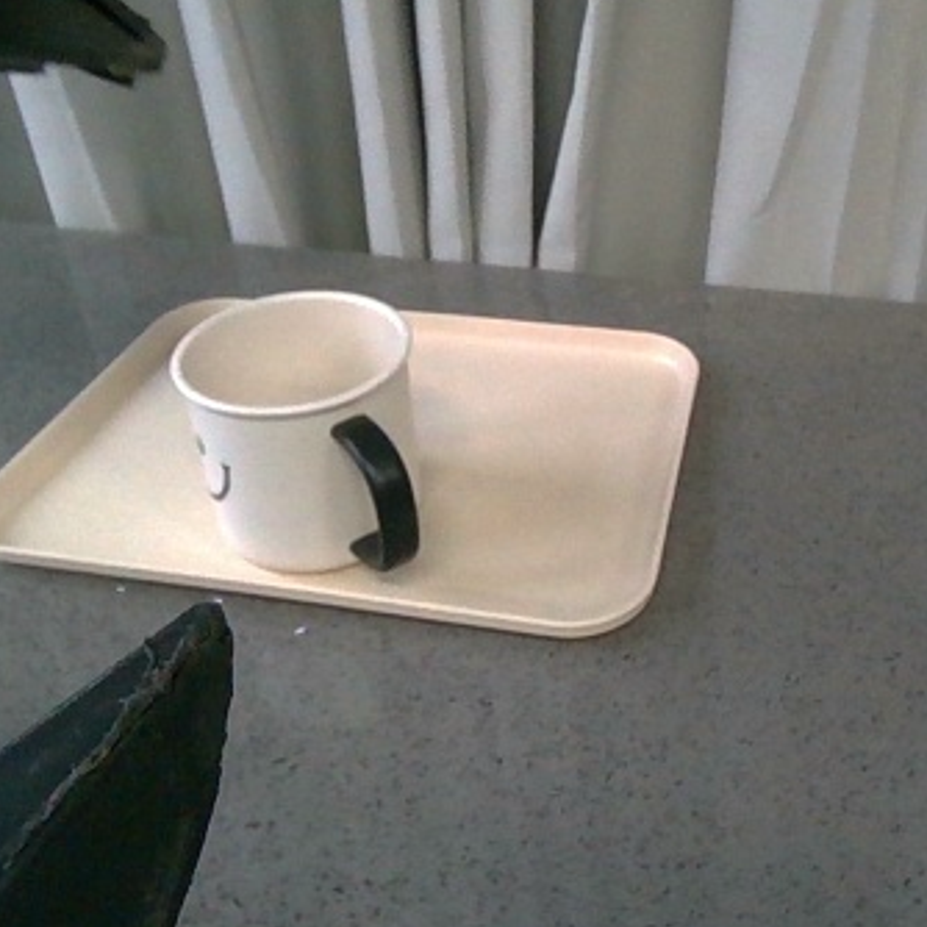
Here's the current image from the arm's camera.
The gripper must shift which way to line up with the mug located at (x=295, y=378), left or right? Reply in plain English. Relative to the gripper, the mug located at (x=295, y=378) is on the left.
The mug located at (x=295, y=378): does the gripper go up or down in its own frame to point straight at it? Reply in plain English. In the gripper's own frame, pointing straight at the mug located at (x=295, y=378) requires the gripper to move down.
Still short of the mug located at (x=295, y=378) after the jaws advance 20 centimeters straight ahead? yes
